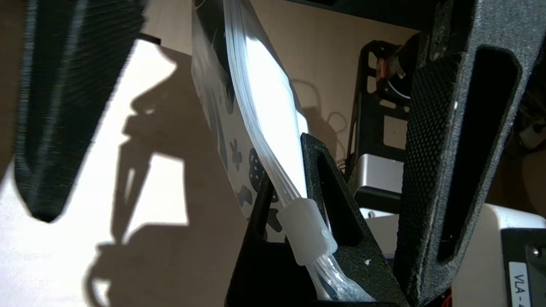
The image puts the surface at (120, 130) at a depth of 27 cm.
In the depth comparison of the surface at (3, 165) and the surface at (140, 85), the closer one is the surface at (3, 165).
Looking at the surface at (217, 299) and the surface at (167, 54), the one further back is the surface at (167, 54).
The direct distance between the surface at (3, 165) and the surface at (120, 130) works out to 8 cm.
